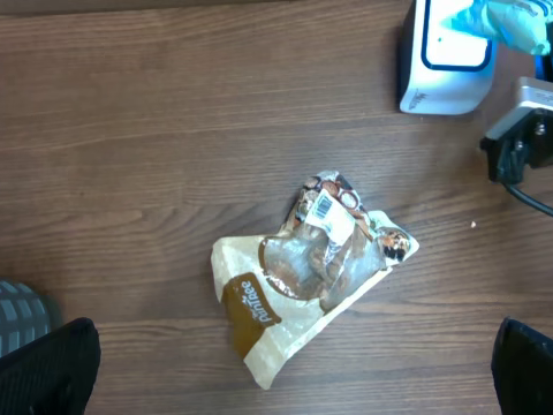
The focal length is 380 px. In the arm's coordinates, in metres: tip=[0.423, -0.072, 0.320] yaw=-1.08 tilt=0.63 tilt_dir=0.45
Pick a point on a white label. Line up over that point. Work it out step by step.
White label: pixel (328, 217)
Going straight down, the gripper lands at: (280, 291)
Gap right in the picture ≈ 0.047 m
Gap up in the picture ≈ 0.073 m
Picture right, in the arm's axes = (cos(yaw), sin(yaw)) = (cos(-1.08), sin(-1.08)) = (0.471, -0.882)
Picture up, in the arm's axes = (-sin(yaw), cos(yaw)) = (0.882, 0.471)
Move = gap right · picture right + gap up · picture up = 0.047 · (0.471, -0.882) + 0.073 · (0.882, 0.471) = (0.087, -0.007) m
New position = tip + move = (0.423, -0.072) + (0.087, -0.007) = (0.510, -0.079) m
Distance to move = √(0.087² + (-0.007)²) = 0.087 m
Already lined up (within 0.02 m)? 0.087 ≥ 0.02, so no
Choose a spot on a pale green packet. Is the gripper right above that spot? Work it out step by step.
Pale green packet: pixel (505, 21)
Going straight down, the gripper lands at: (280, 291)
Gap right in the picture ≈ 0.186 m
Gap up in the picture ≈ 0.227 m
Picture right, in the arm's axes = (cos(yaw), sin(yaw)) = (cos(-1.08), sin(-1.08)) = (0.471, -0.882)
Picture up, in the arm's axes = (-sin(yaw), cos(yaw)) = (0.882, 0.471)
Move = gap right · picture right + gap up · picture up = 0.186 · (0.471, -0.882) + 0.227 · (0.882, 0.471) = (0.288, -0.057) m
New position = tip + move = (0.423, -0.072) + (0.288, -0.057) = (0.711, -0.129) m
Distance to move = √(0.288² + (-0.057)²) = 0.294 m
Lined up (within 0.02 m)? 0.294 ≥ 0.02, so no
